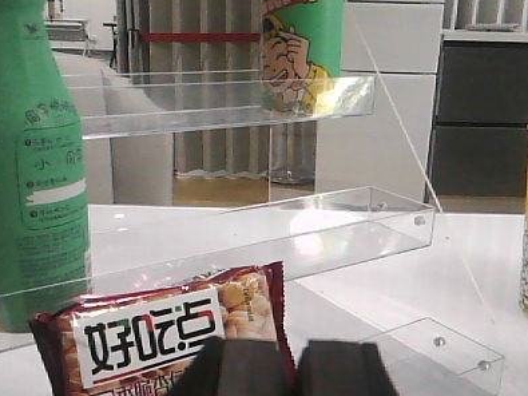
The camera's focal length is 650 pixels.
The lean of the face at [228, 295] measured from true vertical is 23 degrees.
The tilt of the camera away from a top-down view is 74 degrees.
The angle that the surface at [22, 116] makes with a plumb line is 19 degrees.
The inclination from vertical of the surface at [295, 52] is 2 degrees.
